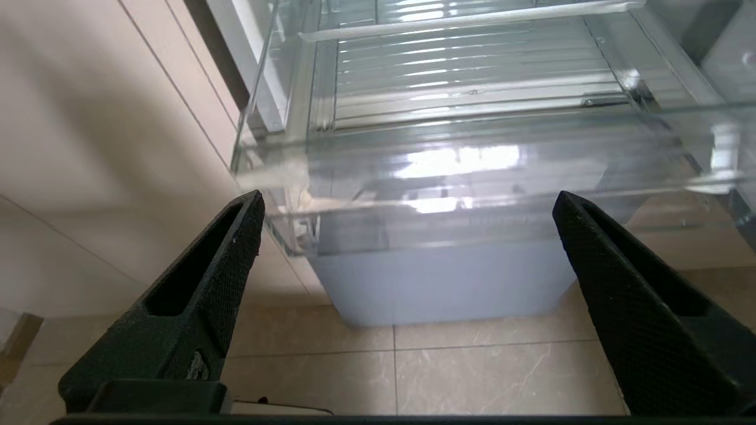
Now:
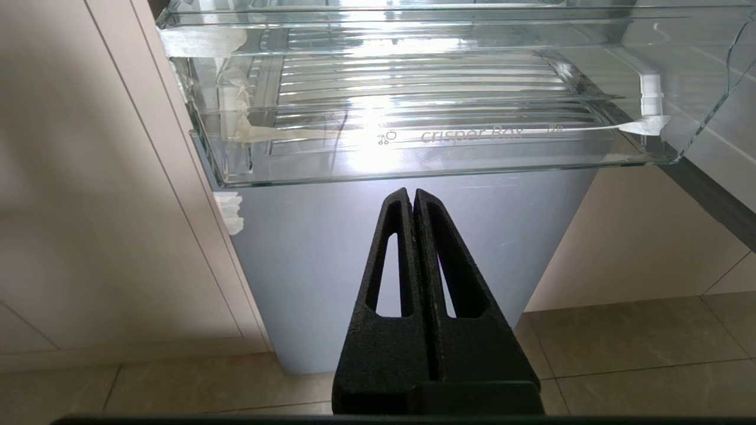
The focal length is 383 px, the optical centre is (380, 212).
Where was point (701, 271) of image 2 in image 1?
out of view
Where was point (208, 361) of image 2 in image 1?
[281, 311]
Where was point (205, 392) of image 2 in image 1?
[281, 337]
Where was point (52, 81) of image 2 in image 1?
[131, 115]
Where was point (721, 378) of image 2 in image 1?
out of view
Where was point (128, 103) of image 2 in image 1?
[196, 127]
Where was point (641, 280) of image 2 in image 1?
[706, 251]
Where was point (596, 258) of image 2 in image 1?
[657, 233]
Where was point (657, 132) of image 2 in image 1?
[725, 191]
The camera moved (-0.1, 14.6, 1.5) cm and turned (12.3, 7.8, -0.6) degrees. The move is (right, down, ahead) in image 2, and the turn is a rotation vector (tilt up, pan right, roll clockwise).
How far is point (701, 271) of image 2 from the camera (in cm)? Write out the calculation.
Same point in image 1: out of view, so can't triangulate
Depth by eye ≈ 104.5 cm
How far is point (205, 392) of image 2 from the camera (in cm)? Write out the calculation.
Same point in image 1: (281, 337)
Lens distortion: small
With the camera's turn undone = (281, 337) rotated by (-12.3, -7.8, 0.6) degrees = (207, 444)
Disparity in y = 444 - 392 = 52 px
Pixels from centre = 444 - 212 = 232 px
Depth = (focal length · move down - pixels from centre · move ahead) / disparity = (383 · 14.6 - 232 · 1.5) / 52 = (5591.8 - 348) / 52 = 5243.8 / 52 = 100.8 cm
